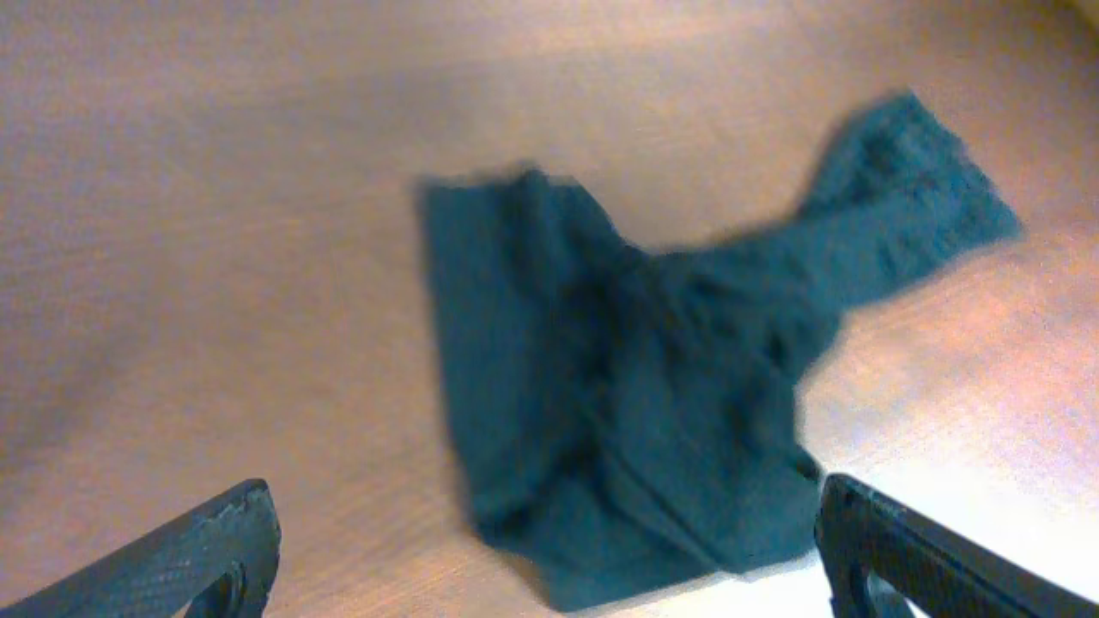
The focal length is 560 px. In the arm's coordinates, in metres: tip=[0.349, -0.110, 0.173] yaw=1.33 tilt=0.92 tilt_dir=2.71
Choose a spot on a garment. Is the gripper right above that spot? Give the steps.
Garment: at (627, 354)
Where the gripper would land: (447, 548)
Offset right in the picture ≈ 0.083 m
Offset up in the picture ≈ 0.095 m
Picture right, in the arm's axes = (cos(yaw), sin(yaw)) = (cos(1.33), sin(1.33)) = (0.238, 0.971)
Picture up, in the arm's axes = (-sin(yaw), cos(yaw)) = (-0.971, 0.238)
Move = offset right × picture right + offset up × picture up = 0.083 × (0.238, 0.971) + 0.095 × (-0.971, 0.238) = (-0.072, 0.103) m
New position = tip + move = (0.349, -0.110) + (-0.072, 0.103) = (0.277, -0.007) m
Length of the move = √((-0.072)² + 0.103²) = 0.126 m
Lined up (within 0.02 m)? 0.126 ≥ 0.02, so no
